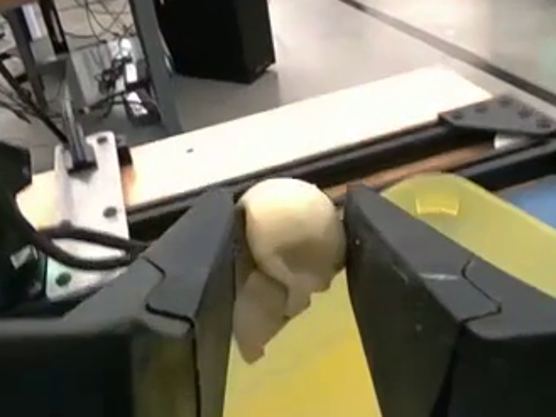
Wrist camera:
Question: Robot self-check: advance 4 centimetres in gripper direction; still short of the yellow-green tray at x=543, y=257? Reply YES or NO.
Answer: YES

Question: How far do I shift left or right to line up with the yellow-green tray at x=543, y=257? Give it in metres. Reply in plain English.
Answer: To line the gripper up with the yellow-green tray at x=543, y=257, it needs to move 0.117 metres to the right.

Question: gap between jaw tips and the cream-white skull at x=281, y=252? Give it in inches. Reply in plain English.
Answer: Straight-line range from the fingertips to the cream-white skull at x=281, y=252: 0.5 inches.

